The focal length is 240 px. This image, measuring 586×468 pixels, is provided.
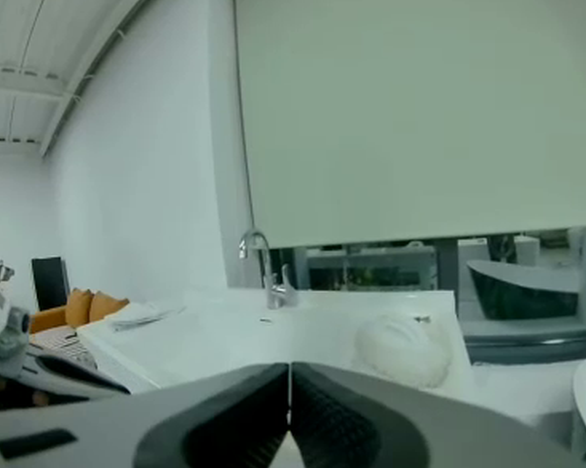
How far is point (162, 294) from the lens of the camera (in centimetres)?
117.5

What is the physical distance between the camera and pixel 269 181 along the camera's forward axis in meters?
1.000

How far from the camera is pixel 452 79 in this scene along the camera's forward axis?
62.8 cm

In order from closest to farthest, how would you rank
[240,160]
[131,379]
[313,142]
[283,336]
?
[131,379] < [283,336] < [313,142] < [240,160]

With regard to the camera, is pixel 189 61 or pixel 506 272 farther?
pixel 506 272

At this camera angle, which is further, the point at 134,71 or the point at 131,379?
the point at 134,71

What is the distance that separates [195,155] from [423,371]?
103.6 centimetres

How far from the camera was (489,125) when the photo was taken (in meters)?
0.596

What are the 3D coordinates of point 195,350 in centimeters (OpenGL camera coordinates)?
(-26.0, -31.1, -57.6)

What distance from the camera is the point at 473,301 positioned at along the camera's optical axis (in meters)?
1.259

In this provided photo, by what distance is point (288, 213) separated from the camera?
3.183 feet

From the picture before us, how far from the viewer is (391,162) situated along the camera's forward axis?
29.98 inches

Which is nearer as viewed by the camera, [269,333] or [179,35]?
[269,333]

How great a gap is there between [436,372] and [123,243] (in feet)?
5.505

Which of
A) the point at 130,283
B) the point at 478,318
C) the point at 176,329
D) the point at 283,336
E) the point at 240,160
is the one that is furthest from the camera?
the point at 130,283

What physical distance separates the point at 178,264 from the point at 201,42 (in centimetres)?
104.4

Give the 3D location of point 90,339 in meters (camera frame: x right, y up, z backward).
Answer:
(-0.557, -0.286, -0.509)

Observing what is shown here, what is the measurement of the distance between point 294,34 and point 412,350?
1.187 m

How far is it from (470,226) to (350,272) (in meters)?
0.863

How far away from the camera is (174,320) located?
750 mm

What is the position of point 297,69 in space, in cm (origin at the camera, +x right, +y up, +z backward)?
(2.0, 67.7, -87.9)

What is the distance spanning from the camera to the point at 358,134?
0.803 metres

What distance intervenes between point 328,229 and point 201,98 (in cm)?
76.4
